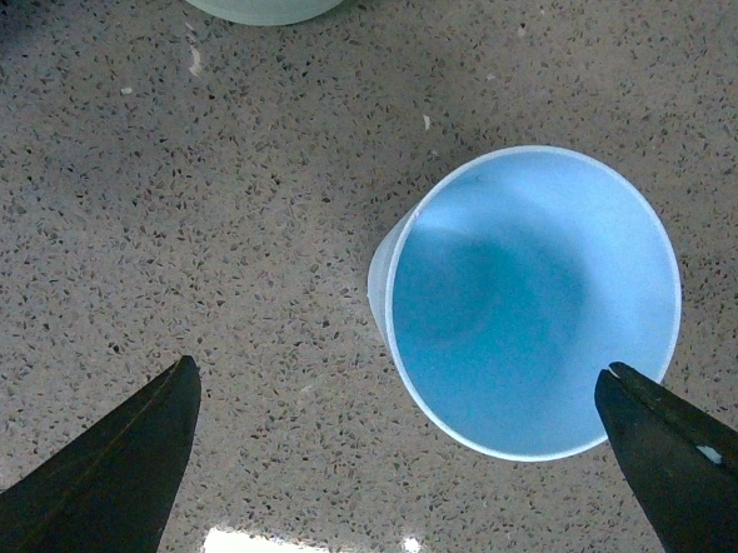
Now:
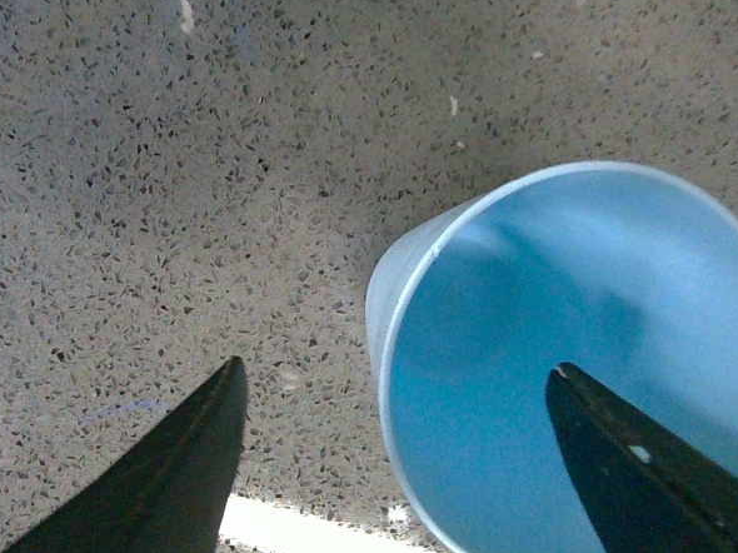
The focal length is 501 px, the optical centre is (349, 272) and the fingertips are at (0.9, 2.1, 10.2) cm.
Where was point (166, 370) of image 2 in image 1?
[205, 355]
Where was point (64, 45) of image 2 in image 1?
[110, 94]
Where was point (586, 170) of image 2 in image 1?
[515, 157]
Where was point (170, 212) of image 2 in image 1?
[202, 222]
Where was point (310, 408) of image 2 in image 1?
[327, 380]
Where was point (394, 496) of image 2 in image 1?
[404, 452]
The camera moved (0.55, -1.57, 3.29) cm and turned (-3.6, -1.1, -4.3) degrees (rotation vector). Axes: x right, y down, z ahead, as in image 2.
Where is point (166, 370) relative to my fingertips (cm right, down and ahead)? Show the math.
Match in image 1: (205, 355)
Lens distortion: small
Without the rotation = (205, 355) rotated by (3.6, 1.1, 4.3) degrees = (212, 312)
Disparity in y = 312 − 370 = -58 px
Pixels from centre = 312 − 272 = 40 px
Depth = (focal length × move down − pixels from centre × move ahead) ÷ disparity = (501 × (-1.57) − 40 × 3.29) ÷ (-58) = (-786.57 − 131.6) ÷ (-58) = -918.17 ÷ (-58) = 15.8 cm
Right of the camera = (x − centre x) × depth ÷ focal length = (166 − 349) × 15.8 ÷ 501 = -5.8 cm
Down from the camera = (y − centre y) × depth ÷ focal length = (370 − 272) × 15.8 ÷ 501 = 3.1 cm
From the fingertips = (right, down, depth) − fingertips = (-5.8, 3.1, 15.8) − (0.9, 2.1, 10.2) = (-6.7, 1.0, 5.6) cm
Is that point where the fingertips would close? no
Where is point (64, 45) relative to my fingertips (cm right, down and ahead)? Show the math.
Match in image 1: (110, 94)
Lens distortion: small
Without the rotation = (110, 94) rotated by (3.6, 1.1, 4.3) degrees = (131, 42)
Disparity in x = 131 − 64 = 67 px
Pixels from centre = 131 − 349 = -218 px
Depth = (focal length × move right − pixels from centre × move ahead) ÷ disparity = (501 × 0.55 − (-218) × 3.29) ÷ 67 = (275.55 − (-717.22)) ÷ 67 = 992.77 ÷ 67 = 14.8 cm
Right of the camera = (x − centre x) × depth ÷ focal length = (64 − 349) × 14.8 ÷ 501 = -8.4 cm
Down from the camera = (y − centre y) × depth ÷ focal length = (45 − 272) × 14.8 ÷ 501 = -6.7 cm
From the fingertips = (right, down, depth) − fingertips = (-8.4, -6.7, 14.8) − (0.9, 2.1, 10.2) = (-9.3, -8.8, 4.6) cm
Is that point where the fingertips would close? no
